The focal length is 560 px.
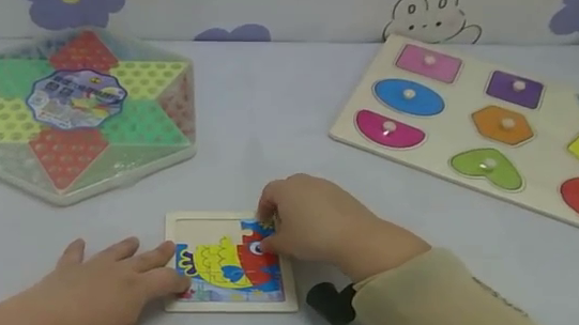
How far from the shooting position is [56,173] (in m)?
0.503

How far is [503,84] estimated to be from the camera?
2.331 feet

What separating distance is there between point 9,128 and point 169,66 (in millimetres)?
200

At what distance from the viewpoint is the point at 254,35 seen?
0.713 metres

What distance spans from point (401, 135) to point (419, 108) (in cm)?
5.4

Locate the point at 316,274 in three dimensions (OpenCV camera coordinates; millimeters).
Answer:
(21, 103, 469)

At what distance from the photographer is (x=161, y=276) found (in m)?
0.418

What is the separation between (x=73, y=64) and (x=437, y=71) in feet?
1.402

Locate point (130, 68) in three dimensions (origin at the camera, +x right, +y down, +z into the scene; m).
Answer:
(-0.182, -0.121, 0.624)

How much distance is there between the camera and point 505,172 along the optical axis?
612 millimetres

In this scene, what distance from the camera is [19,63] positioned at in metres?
0.608

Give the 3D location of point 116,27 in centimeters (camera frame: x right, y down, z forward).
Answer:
(-21.1, -18.5, 66.6)

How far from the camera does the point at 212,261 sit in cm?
47.9

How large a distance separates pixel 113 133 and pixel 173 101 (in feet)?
0.271

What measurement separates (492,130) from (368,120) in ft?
0.433

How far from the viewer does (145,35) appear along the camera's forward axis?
0.668m

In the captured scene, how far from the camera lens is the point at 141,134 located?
55.8cm
